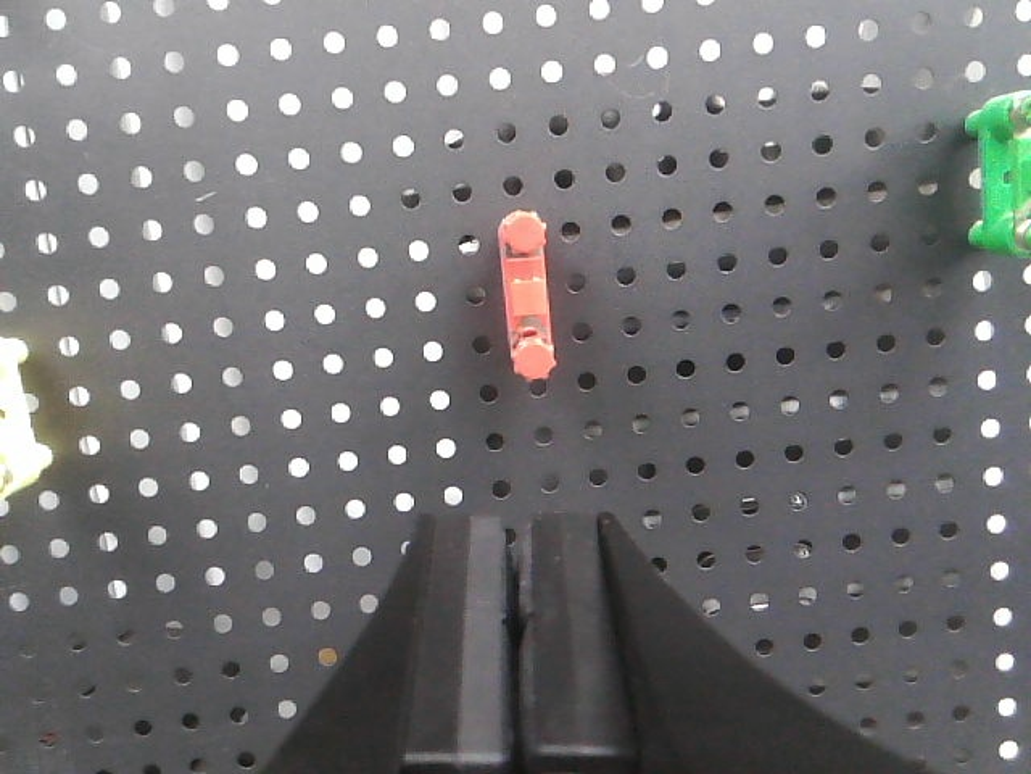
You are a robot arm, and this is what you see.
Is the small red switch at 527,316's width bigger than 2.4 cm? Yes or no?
no
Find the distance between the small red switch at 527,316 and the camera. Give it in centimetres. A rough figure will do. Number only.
24
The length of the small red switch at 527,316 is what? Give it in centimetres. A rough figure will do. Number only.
5
